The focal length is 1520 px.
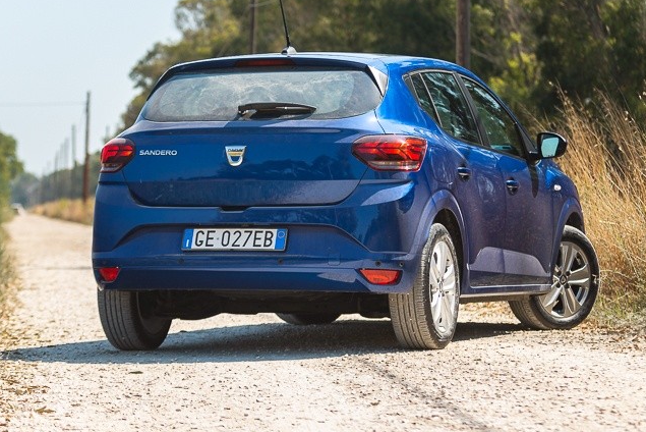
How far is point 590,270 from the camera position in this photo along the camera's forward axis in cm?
1174

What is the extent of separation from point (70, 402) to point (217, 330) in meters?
4.39

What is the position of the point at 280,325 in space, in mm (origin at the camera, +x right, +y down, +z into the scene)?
(-346, 882, 12336)

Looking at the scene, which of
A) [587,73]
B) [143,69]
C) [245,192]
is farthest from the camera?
[143,69]

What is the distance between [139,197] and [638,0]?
17.6 m

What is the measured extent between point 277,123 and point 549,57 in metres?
19.0

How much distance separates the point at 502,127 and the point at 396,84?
5.91 feet

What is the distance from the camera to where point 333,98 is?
9.12 meters

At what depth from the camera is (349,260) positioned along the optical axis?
8777 millimetres

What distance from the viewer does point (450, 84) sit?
10.2m

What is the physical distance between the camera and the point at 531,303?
36.7 feet

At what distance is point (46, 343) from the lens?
10900 millimetres

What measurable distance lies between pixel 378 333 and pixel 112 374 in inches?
106

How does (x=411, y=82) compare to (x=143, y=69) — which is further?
(x=143, y=69)

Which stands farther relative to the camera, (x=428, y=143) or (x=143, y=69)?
(x=143, y=69)

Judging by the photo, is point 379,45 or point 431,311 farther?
point 379,45

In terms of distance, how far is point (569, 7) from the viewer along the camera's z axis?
27.7m

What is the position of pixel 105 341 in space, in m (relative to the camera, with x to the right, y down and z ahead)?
(-1.56, 0.90, 10.94)

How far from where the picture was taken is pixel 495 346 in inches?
380

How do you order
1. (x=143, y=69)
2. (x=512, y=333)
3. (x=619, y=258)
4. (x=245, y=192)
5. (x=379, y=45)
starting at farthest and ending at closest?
(x=143, y=69), (x=379, y=45), (x=619, y=258), (x=512, y=333), (x=245, y=192)

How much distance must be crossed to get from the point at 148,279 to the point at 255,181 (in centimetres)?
91

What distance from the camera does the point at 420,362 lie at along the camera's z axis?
8672mm

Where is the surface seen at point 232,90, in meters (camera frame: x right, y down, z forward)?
(-0.55, -0.77, 9.31)
